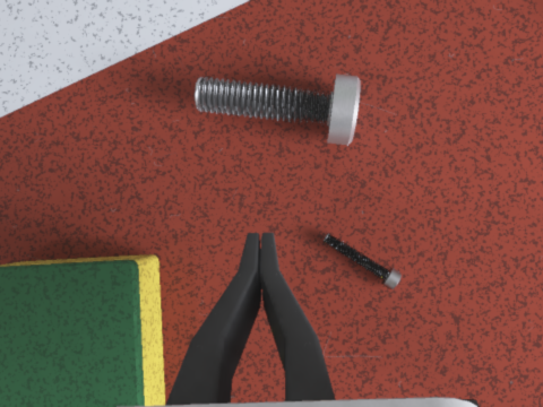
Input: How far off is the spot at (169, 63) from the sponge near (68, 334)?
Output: About 13.3 centimeters
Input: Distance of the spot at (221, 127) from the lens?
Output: About 20.7 centimeters
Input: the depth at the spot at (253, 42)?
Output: About 20.7 centimeters
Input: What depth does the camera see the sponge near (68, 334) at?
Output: About 18.0 centimeters
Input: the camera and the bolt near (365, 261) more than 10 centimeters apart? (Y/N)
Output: Y
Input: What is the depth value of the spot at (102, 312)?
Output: About 17.8 centimeters
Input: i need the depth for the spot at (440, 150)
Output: About 19.6 centimeters
